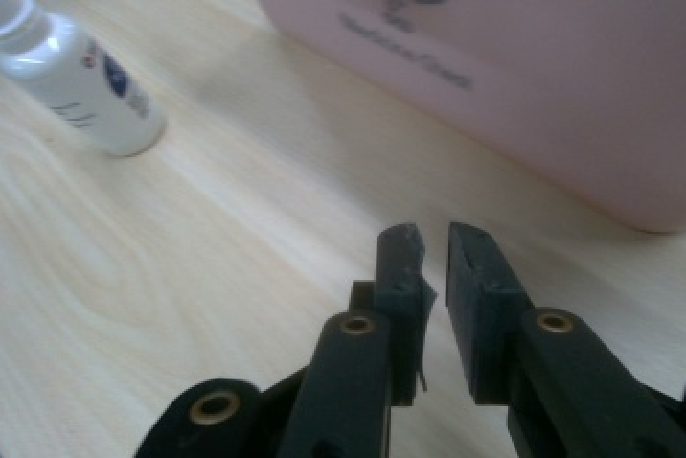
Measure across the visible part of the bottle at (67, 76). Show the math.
Real span ≈ 3.0 cm
Edge pixels: (46, 104), (95, 40)
Span in the image = √((95 - 46)² + (104 - 40)²) = 81 px
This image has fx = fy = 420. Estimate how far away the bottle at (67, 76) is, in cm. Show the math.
Distance from the camera = focal length · real span / span in the image = 420 · 3.0 / 81 = 15.6 cm
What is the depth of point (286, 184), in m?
0.164
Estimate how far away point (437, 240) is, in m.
0.145
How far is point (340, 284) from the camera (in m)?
0.144
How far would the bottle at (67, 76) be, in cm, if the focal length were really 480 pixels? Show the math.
Distance from the camera = focal length · real span / span in the image = 480 · 3.0 / 81 = 17.8 cm
